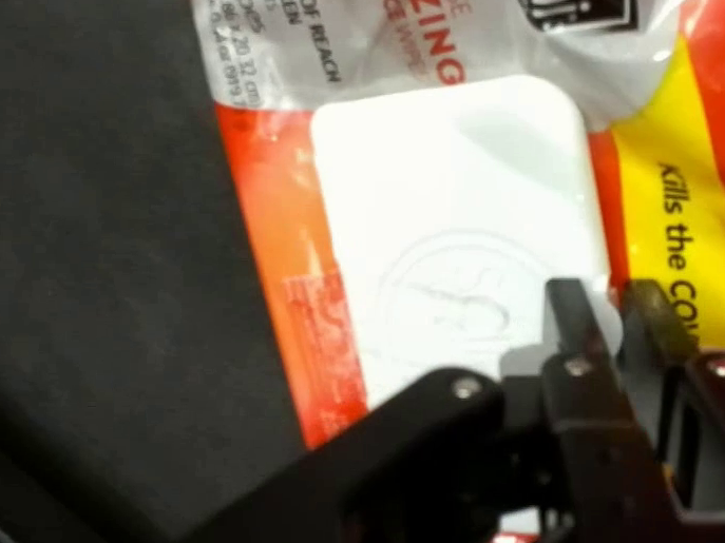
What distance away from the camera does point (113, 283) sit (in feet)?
0.942

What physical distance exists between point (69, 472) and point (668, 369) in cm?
26.7

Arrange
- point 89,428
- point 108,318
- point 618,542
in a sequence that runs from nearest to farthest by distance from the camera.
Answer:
point 618,542 < point 108,318 < point 89,428

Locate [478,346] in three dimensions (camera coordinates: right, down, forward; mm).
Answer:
(27, 18, 180)

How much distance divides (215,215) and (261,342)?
0.146ft

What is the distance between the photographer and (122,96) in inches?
10.20

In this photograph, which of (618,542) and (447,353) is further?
(447,353)

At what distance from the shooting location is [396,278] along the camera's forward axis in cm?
18.5

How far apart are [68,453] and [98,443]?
18 millimetres

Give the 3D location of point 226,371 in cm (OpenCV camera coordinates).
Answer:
(-4.6, 3.4, 27.8)

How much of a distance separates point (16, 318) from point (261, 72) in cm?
18.0

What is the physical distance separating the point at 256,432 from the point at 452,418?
180mm

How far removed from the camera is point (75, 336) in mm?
304

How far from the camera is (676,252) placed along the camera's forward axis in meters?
0.158

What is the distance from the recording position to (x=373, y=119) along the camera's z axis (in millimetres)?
179

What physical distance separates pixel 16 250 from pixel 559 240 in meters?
0.217

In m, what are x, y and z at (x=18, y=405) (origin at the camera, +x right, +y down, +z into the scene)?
(-0.134, 0.053, 0.331)

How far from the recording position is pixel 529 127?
163 millimetres

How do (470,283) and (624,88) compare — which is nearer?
(624,88)

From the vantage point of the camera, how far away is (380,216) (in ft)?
0.602

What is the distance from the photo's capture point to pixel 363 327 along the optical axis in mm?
192

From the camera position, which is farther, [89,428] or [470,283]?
[89,428]

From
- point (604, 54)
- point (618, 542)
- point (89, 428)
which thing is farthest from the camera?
point (89, 428)
